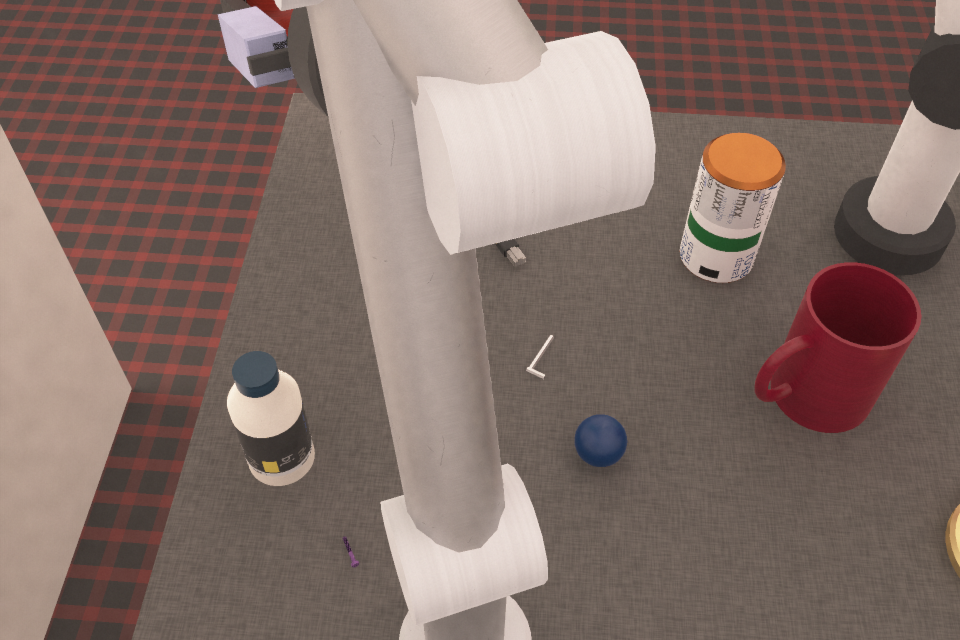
depth from camera for the bottle at pixel column 270, row 420
Give it in centimetres. Digits only.
68.1
What depth would a depth sensor at the camera report for pixel column 770, row 241? Give it in centimetres. Digits only.
90.0
Does the plug at pixel column 511, row 252 lie farther from the camera than the ball at pixel column 600, row 440?
Yes.
Taking depth into account, what's the distance between pixel column 28, row 51 and pixel column 770, row 241? Give it in centimetres. Digits only.
172.1
Q: distance between the bottle at pixel column 270, row 420 and the plug at pixel column 511, row 252? Give it in centimetres. Digits only.
29.3
Work out how far pixel column 229, row 16 is from the camera's viewpoint. Give it in centimetres. Digits only.
50.7
